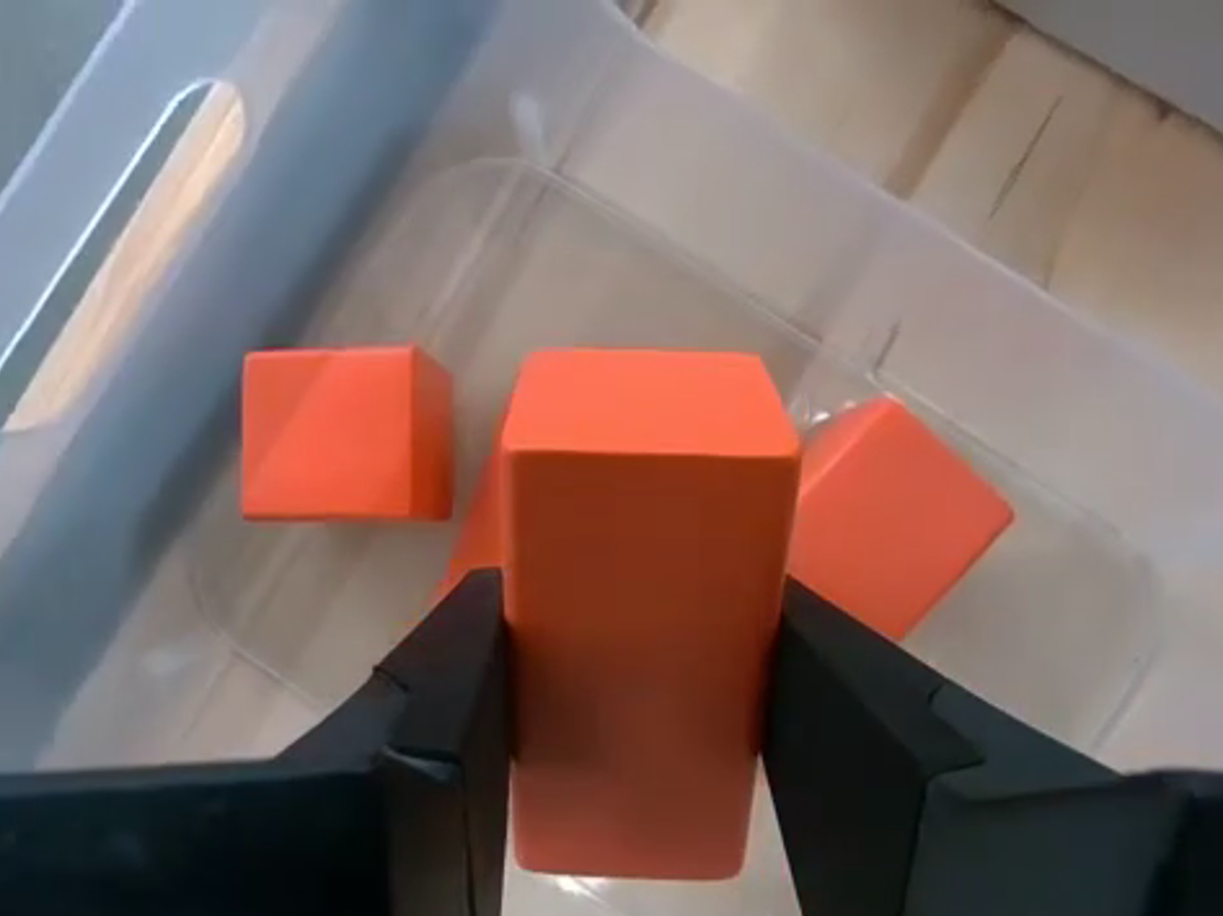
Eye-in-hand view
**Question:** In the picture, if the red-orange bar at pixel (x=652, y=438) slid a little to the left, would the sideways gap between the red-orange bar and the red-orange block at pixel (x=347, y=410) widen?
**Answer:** no

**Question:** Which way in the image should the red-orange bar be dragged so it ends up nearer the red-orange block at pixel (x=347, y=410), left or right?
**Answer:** left

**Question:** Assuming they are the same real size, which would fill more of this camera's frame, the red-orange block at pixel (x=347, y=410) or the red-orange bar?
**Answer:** the red-orange bar

